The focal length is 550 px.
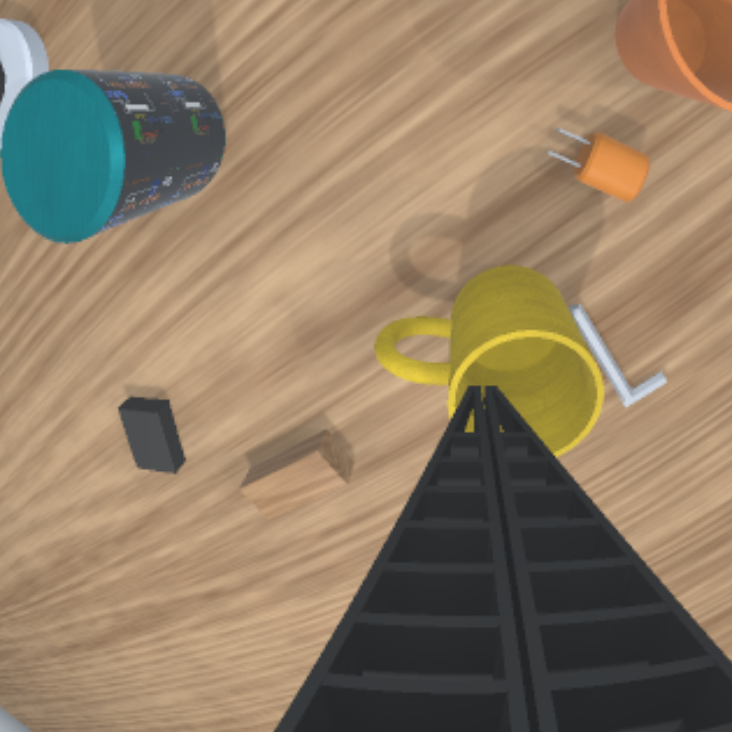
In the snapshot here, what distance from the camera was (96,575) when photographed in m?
0.499

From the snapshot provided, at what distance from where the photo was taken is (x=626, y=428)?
32.7cm

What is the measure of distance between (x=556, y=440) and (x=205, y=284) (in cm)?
22.1

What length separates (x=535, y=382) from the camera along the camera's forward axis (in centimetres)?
29.3

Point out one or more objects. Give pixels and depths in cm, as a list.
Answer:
- plug (610, 166): 23.2 cm
- block (298, 475): 34.7 cm
- can (108, 147): 18.5 cm
- cup (728, 19): 18.4 cm
- mug (512, 366): 31.3 cm
- hex key (610, 361): 29.9 cm

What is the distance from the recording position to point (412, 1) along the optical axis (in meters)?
0.234

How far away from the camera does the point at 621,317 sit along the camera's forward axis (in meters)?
0.293

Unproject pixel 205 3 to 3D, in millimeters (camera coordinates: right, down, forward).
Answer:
(-97, -195, 250)

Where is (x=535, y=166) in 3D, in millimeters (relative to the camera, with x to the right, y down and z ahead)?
(89, -104, 263)

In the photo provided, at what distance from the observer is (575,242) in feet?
0.913

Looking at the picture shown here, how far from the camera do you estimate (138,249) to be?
324mm

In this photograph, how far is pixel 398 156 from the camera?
27.3 cm
